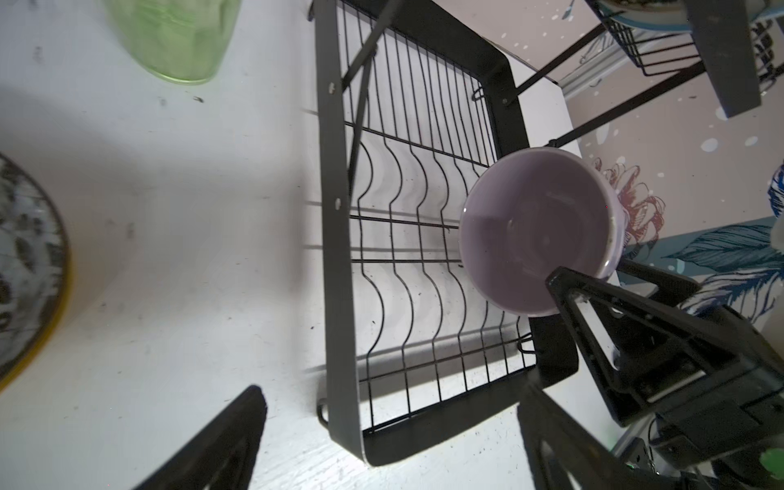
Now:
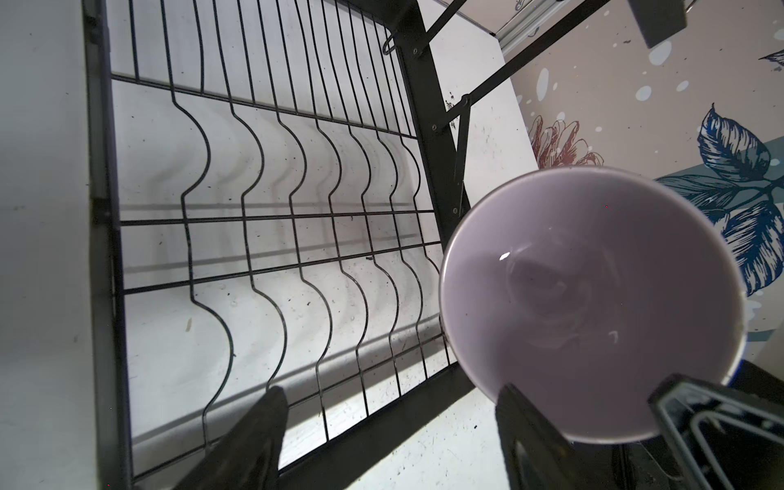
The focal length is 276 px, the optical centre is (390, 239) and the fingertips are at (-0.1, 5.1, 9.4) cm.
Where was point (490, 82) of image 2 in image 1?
[578, 132]
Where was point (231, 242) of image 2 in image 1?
[383, 237]
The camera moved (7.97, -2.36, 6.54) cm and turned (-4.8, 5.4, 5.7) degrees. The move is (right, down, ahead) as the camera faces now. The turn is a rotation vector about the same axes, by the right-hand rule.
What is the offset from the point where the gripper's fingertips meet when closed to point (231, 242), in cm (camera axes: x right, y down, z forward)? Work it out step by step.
Match in image 1: (383, 237)
Lens distortion: small
With the camera's turn undone = (383, 237) rotated by (4.8, -5.4, -5.7) degrees = (355, 216)
Disparity in x = 355 - 231 = 124 px
Pixels from centre = 355 - 390 = -35 px
Depth = (focal length * move right - pixels from centre * move ahead) / disparity = (276 * 7.97 - (-35) * 6.54) / 124 = (2199.72 - (-228.9)) / 124 = 2428.62 / 124 = 19.6 cm
Right of the camera = (x - centre x) * depth / focal length = (231 - 390) * 19.6 / 276 = -11.3 cm
Down from the camera = (y - centre y) * depth / focal length = (242 - 239) * 19.6 / 276 = 0.2 cm
From the fingertips = (right, down, depth) - fingertips = (-11.3, 0.2, 19.6) - (-0.1, 5.1, 9.4) = (-11.2, -4.9, 10.2) cm
Between the fingers? no
